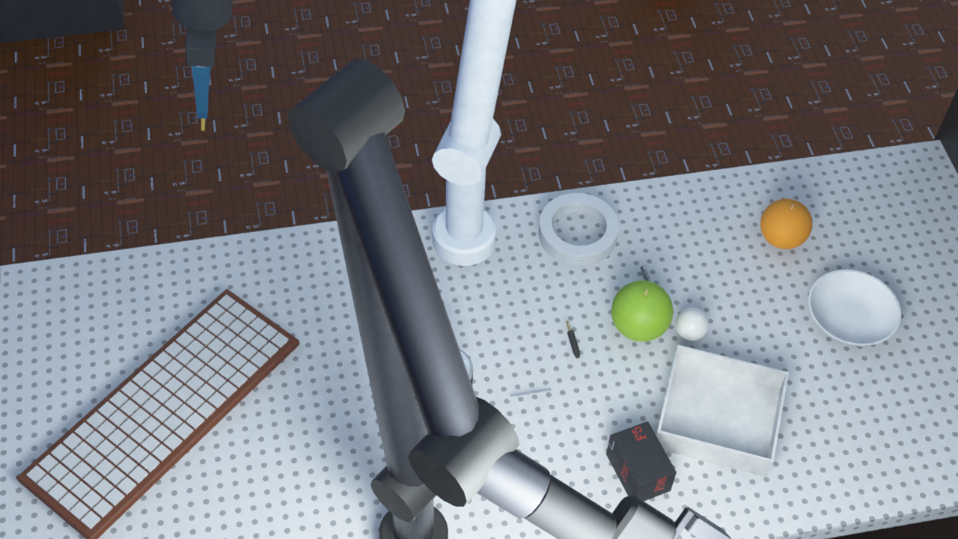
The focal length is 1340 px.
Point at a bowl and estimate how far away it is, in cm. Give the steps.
Position in the image: (854, 308)
Endpoints: (812, 286), (897, 329)
Apparent size = √((897 − 812)² + (329 − 286)²) = 95 px
Actual size ≈ 12.2 cm
Depth = focal length × actual size / apparent size = 1340 × 12.2 / 95 = 172.1 cm
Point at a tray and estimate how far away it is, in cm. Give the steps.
Position in the image: (722, 410)
Endpoints: (665, 396), (779, 425)
Apparent size = √((779 − 665)² + (425 − 396)²) = 118 px
Actual size ≈ 14.6 cm
Depth = focal length × actual size / apparent size = 1340 × 14.6 / 118 = 165.8 cm
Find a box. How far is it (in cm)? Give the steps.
Position in the image: (641, 462)
Endpoints: (623, 429), (658, 495)
Apparent size = √((658 − 623)² + (495 − 429)²) = 75 px
Actual size ≈ 8.8 cm
Depth = focal length × actual size / apparent size = 1340 × 8.8 / 75 = 157.2 cm
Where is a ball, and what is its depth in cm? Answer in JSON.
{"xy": [691, 324], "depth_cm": 172.8}
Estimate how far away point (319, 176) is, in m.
3.13
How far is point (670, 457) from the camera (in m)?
1.66
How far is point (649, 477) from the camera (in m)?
1.58
